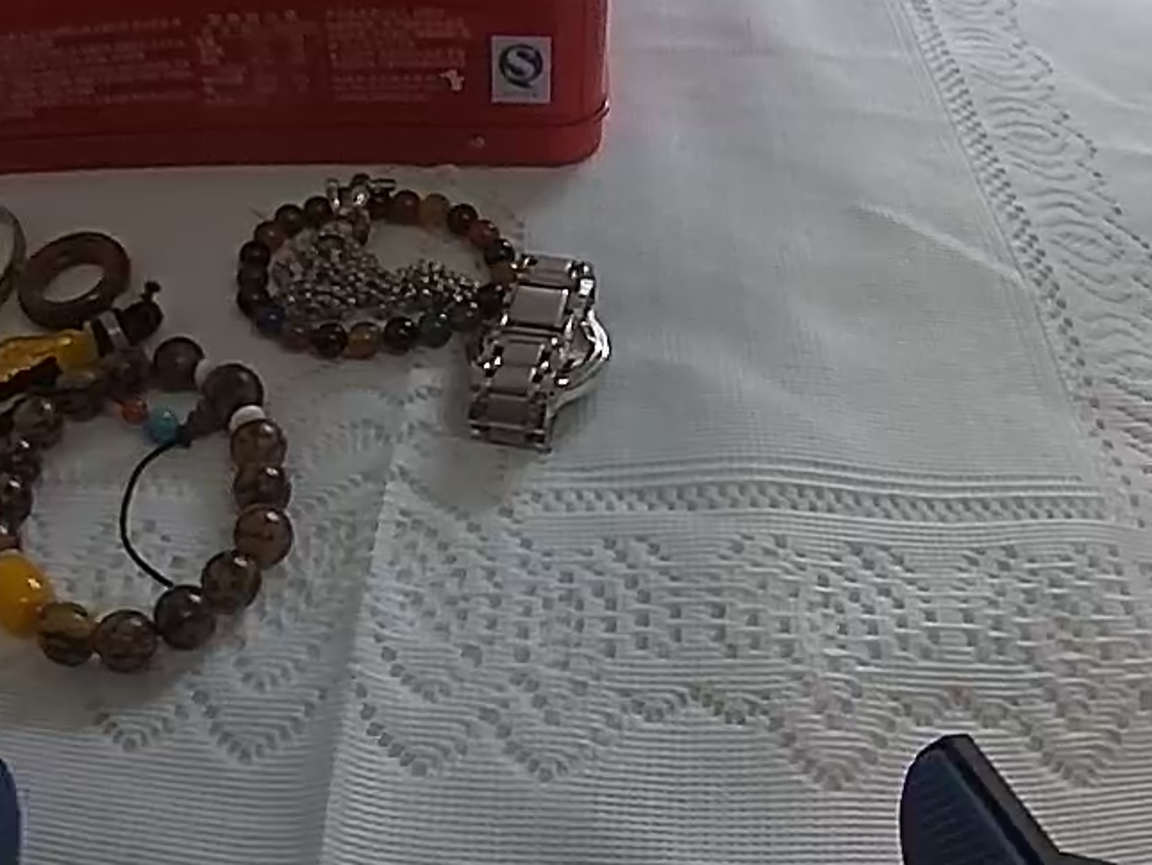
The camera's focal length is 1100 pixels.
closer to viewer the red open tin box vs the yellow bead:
yellow bead
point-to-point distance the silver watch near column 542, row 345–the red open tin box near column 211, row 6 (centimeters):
12.4
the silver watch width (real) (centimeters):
2.6
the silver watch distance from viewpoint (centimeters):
22.8
